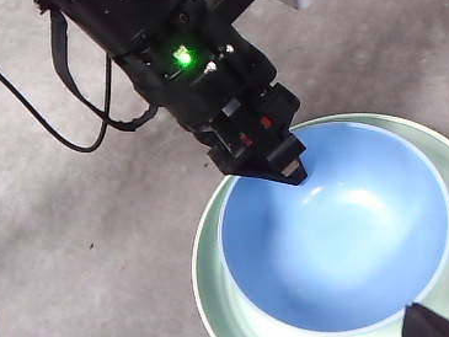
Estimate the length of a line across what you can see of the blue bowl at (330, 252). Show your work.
True size ~ 13.3 cm
Edges: (252, 300), (426, 158)
Size in the image = sqrt((426 - 252)**2 + (300 - 158)**2) = 225 px
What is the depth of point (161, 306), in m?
0.419
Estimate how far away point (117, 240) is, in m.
0.466
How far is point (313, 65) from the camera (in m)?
0.461
